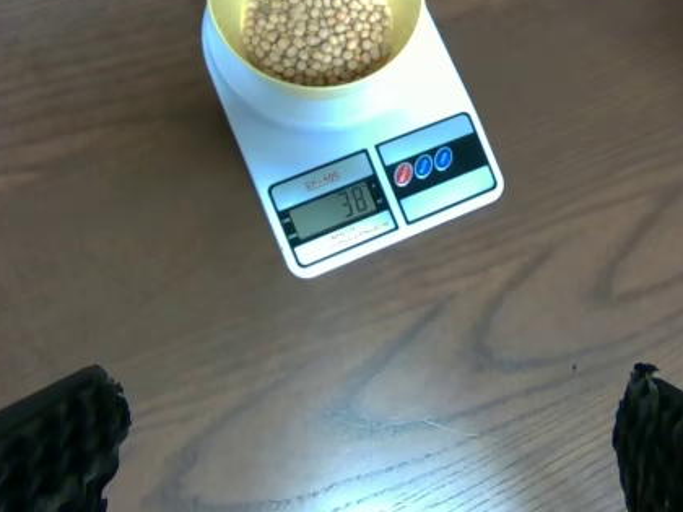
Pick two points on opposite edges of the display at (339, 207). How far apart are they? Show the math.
True size: about 5.1 cm
Edges: (295, 225), (370, 195)
Size in pixels = sqrt((370 - 295)^2 + (225 - 195)^2) = 81 px
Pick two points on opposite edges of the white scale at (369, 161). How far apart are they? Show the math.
True size: about 14.8 cm
Edges: (242, 151), (452, 67)
Size in pixels = sqrt((452 - 242)^2 + (151 - 67)^2) = 226 px
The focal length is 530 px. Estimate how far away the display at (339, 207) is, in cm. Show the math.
Distance = focal length * true size / size in pixels = 530 * 5.1 / 81 = 33.4 cm
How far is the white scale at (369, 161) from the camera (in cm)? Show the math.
Distance = focal length * true size / size in pixels = 530 * 14.8 / 226 = 34.7 cm
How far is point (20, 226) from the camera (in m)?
0.325
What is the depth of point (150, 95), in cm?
35.0
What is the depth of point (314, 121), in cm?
31.5
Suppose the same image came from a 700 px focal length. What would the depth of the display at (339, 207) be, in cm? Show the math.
Distance = focal length * true size / size in pixels = 700 * 5.1 / 81 = 44.1 cm
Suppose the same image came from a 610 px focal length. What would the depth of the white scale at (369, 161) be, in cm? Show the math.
Distance = focal length * true size / size in pixels = 610 * 14.8 / 226 = 39.9 cm
